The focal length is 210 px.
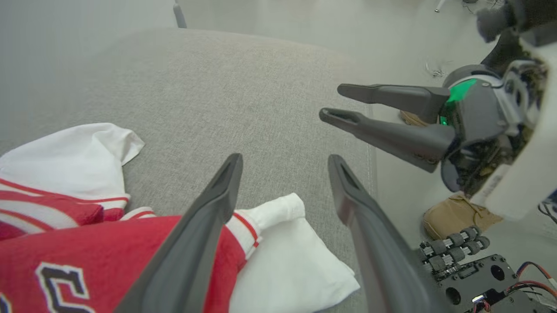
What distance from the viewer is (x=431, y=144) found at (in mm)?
115

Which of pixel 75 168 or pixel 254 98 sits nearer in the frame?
pixel 75 168

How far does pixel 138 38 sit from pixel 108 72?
5.00 inches

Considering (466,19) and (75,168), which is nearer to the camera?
(75,168)

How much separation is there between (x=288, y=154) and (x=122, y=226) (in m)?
0.158

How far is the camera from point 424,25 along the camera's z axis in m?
1.427

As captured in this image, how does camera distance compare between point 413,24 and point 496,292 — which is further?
point 413,24

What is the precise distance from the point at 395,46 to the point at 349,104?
1.216m

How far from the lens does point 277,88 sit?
1.009 ft

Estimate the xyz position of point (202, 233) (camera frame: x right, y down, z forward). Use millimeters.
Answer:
(-25, 27, 68)

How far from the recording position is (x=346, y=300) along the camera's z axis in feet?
0.543

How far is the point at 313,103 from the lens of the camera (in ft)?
0.979

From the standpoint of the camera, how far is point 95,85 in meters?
0.295

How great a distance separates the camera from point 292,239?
18.1 cm

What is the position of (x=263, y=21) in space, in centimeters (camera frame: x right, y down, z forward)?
(-10.6, -87.1, 142.8)

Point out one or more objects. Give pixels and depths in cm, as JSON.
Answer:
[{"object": "white sleeve", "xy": [289, 261], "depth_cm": 17.1}]

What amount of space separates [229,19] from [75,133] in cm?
155.2

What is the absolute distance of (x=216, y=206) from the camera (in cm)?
7.7
